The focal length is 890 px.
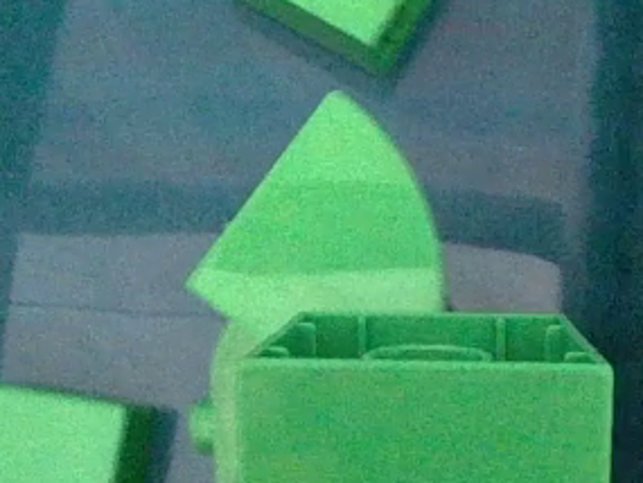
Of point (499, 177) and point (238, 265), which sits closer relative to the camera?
point (238, 265)

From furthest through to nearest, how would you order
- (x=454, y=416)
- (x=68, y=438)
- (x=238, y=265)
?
1. (x=68, y=438)
2. (x=238, y=265)
3. (x=454, y=416)

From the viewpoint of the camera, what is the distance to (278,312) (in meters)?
0.13

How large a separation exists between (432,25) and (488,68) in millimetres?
15

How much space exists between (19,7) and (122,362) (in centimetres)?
7.9

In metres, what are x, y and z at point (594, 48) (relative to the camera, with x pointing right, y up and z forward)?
(0.054, 0.038, 0.173)

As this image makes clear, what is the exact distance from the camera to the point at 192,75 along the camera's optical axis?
18.7 cm

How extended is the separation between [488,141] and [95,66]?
0.271 feet

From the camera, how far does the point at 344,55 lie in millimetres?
180

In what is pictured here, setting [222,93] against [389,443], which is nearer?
[389,443]

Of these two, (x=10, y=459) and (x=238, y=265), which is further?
(x=10, y=459)

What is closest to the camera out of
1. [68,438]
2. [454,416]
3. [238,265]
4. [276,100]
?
[454,416]

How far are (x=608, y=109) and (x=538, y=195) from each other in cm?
2.1

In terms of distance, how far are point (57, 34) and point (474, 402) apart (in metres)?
0.15

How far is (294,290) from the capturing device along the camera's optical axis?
0.424 ft

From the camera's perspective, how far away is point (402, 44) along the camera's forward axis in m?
0.18

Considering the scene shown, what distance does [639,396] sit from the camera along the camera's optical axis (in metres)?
0.14

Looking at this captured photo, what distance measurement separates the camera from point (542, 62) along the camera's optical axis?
175mm

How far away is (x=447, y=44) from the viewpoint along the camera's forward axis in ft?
0.59

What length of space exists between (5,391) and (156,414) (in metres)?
0.03

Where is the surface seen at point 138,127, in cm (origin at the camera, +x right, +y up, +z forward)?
(-3.7, 2.3, 18.6)

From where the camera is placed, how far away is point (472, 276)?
169 millimetres

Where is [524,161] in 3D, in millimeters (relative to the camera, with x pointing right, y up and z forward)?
(40, 16, 172)
